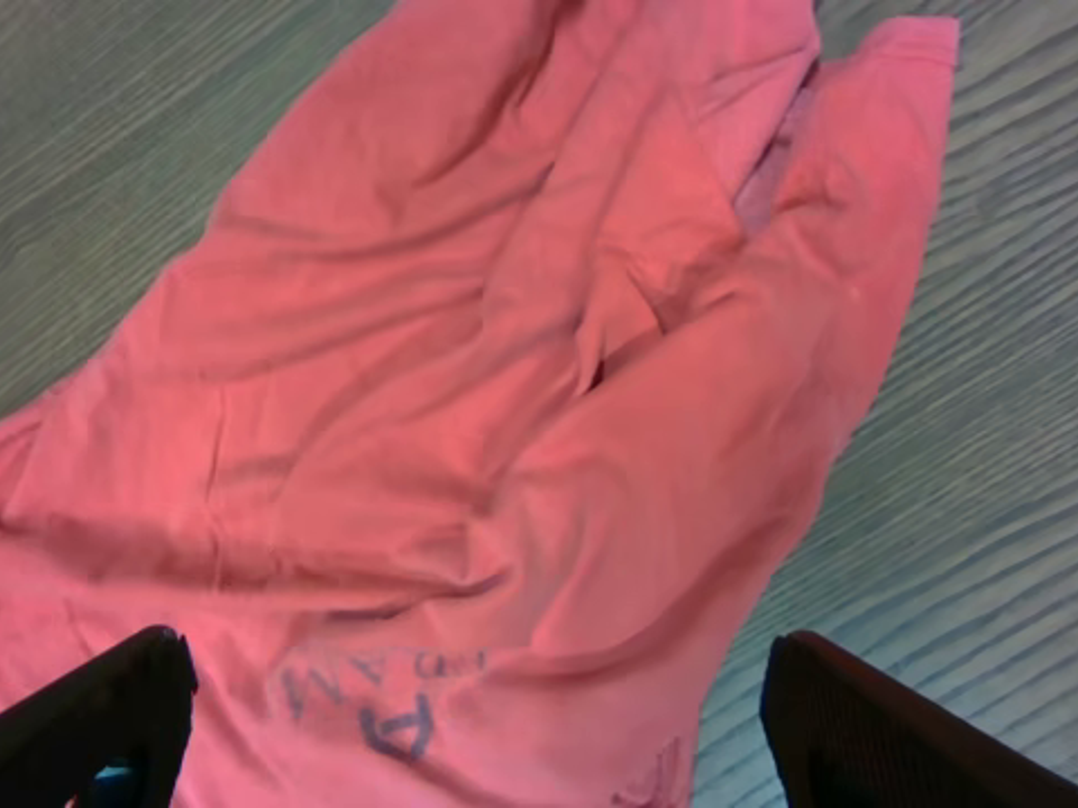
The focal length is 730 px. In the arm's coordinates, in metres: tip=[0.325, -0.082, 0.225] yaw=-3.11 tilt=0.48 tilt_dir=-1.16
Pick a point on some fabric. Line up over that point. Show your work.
Fabric: at (434, 447)
Where the gripper would land: (574, 495)
Error right in the picture ≈ -0.065 m
Error up in the picture ≈ 0.018 m
Picture right, in the arm's axes = (cos(yaw), sin(yaw)) = (cos(-3.11), sin(-3.11)) = (-1.000, -0.032)
Picture up, in the arm's axes = (-sin(yaw), cos(yaw)) = (0.032, -1.000)
Move = error right × picture right + error up × picture up = -0.065 × (-1.000, -0.032) + 0.018 × (0.032, -1.000) = (0.066, -0.016) m
Target = tip + move = (0.325, -0.082) + (0.066, -0.016) = (0.391, -0.098) m
Distance to move = √(0.066² + (-0.016)²) = 0.068 m
Lined up already (within 0.02 m)? 0.068 ≥ 0.02, so no
